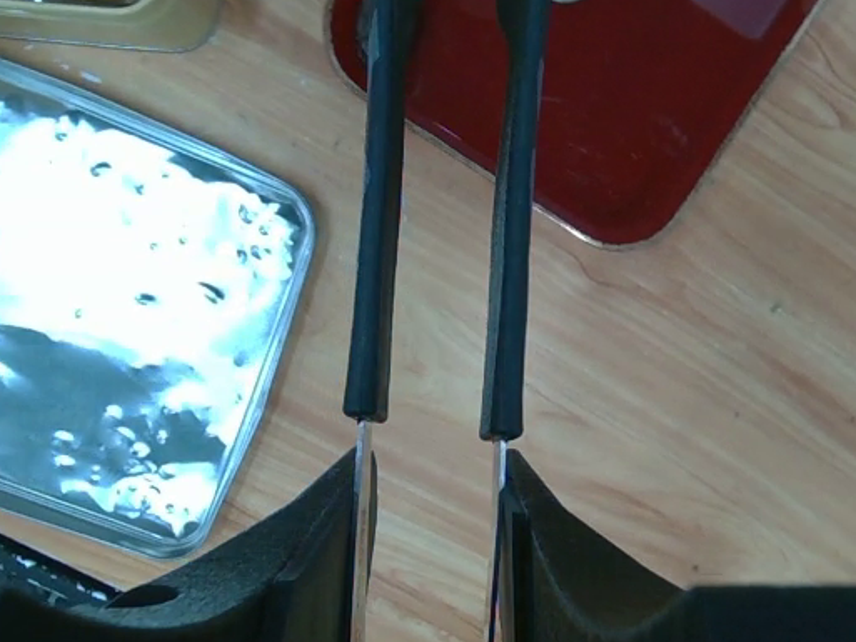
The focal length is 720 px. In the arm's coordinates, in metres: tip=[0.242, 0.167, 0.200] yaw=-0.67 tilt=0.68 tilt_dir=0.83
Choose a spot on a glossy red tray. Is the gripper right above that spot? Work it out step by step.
Glossy red tray: pixel (653, 79)
Where the gripper would land: (428, 339)
Offset right in the image: about 0.098 m
Offset up in the image: about 0.113 m
Image right, in the arm's axes = (cos(yaw), sin(yaw)) = (cos(-0.67), sin(-0.67)) = (0.784, -0.621)
Image up, in the arm's axes = (-sin(yaw), cos(yaw)) = (0.621, 0.784)
Move = offset right * image right + offset up * image up = 0.098 * (0.784, -0.621) + 0.113 * (0.621, 0.784) = (0.147, 0.028) m
Goal = tip + move = (0.242, 0.167) + (0.147, 0.028) = (0.389, 0.195) m
Distance to move = sqrt(0.147^2 + 0.028^2) = 0.150 m
Lined up (within 0.02 m)? 0.150 >= 0.02, so no
